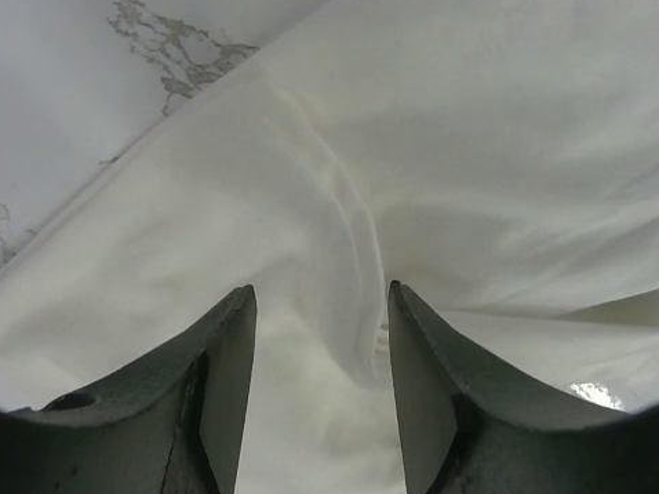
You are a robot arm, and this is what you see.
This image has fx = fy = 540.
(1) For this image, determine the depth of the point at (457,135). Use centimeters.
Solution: Roughly 16.6 cm.
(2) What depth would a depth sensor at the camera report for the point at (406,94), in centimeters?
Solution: Roughly 16.3 cm.
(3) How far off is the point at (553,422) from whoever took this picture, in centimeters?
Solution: Roughly 6.2 cm.
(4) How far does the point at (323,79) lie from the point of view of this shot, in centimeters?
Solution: Roughly 16.2 cm.
